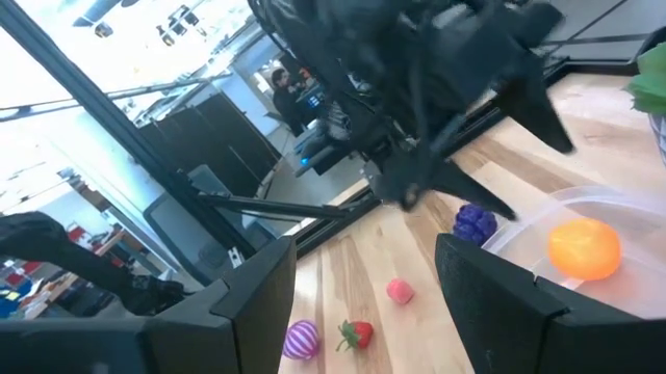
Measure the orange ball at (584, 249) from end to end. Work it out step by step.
True span ≈ 5.4 cm
Opposite edges: (584, 218), (584, 279)
Span in pixels = 279 − 218 = 61 px
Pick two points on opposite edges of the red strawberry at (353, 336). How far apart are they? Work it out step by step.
True span ≈ 3.6 cm
Opposite edges: (342, 336), (372, 336)
Span in pixels = 372 − 342 = 30 px
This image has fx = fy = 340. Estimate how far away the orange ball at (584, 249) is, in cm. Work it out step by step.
Distance from the camera = focal length × true span ÷ span in pixels = 340 × 5.4 ÷ 61 = 30.1 cm
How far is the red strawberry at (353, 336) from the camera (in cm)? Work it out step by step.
Distance from the camera = focal length × true span ÷ span in pixels = 340 × 3.6 ÷ 30 = 40.8 cm
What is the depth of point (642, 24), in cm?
238.2
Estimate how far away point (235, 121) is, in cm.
467.5
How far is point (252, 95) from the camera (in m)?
4.748
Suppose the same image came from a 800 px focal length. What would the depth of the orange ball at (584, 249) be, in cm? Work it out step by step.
Distance from the camera = focal length × true span ÷ span in pixels = 800 × 5.4 ÷ 61 = 70.8 cm
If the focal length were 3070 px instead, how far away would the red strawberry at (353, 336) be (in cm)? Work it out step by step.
Distance from the camera = focal length × true span ÷ span in pixels = 3070 × 3.6 ÷ 30 = 368.4 cm
